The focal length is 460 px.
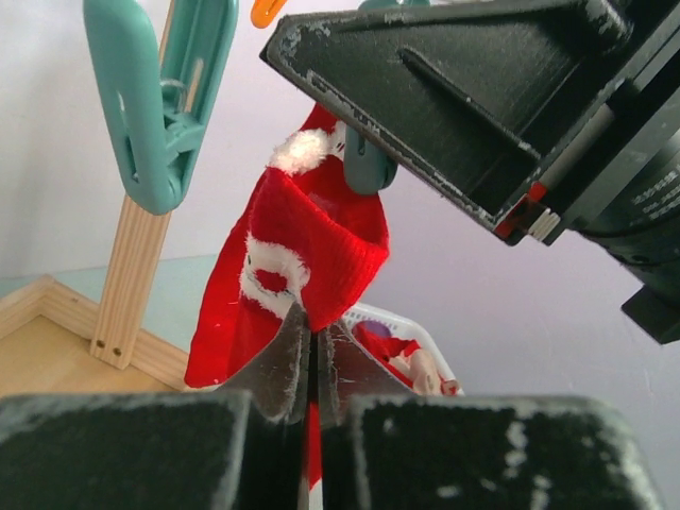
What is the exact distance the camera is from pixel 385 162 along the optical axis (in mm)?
141

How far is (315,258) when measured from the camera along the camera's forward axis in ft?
0.38

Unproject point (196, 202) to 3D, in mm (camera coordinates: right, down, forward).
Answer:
(-242, -88, 756)

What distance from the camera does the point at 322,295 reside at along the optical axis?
11.3 centimetres

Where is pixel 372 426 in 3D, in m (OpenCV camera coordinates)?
(0.002, 0.012, 0.033)

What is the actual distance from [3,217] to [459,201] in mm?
582

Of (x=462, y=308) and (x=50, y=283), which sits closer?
(x=50, y=283)

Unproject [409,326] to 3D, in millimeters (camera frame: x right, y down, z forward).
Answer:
(116, 120, 773)

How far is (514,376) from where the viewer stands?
776 mm

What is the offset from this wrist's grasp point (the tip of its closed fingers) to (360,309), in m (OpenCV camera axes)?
(0.041, 0.071, 0.598)

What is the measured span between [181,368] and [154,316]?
14.5 cm

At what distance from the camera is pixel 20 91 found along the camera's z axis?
1.494 ft

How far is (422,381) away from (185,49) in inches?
20.43

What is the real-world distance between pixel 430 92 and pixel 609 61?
1.88 inches

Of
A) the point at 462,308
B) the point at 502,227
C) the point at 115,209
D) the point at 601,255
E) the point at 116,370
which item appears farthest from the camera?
the point at 462,308

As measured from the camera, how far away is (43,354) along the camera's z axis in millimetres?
498

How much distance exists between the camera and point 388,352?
26.05 inches

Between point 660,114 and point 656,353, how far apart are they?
67.9 centimetres

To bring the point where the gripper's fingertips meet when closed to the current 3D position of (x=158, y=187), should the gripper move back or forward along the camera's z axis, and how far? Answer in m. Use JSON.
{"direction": "back", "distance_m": 0.032}

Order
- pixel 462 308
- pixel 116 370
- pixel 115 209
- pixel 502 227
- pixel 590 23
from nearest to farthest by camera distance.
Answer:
pixel 590 23 → pixel 502 227 → pixel 116 370 → pixel 115 209 → pixel 462 308

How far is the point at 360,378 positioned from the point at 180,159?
75 millimetres

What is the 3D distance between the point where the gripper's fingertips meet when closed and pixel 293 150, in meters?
0.05

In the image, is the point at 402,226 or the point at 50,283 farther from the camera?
the point at 402,226

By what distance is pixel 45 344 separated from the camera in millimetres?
511

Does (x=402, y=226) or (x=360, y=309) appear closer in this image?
(x=360, y=309)

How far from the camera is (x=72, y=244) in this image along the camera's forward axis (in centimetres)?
61.7

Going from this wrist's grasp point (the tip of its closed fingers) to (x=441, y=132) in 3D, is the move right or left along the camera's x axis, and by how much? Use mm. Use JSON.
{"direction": "right", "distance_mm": 37}
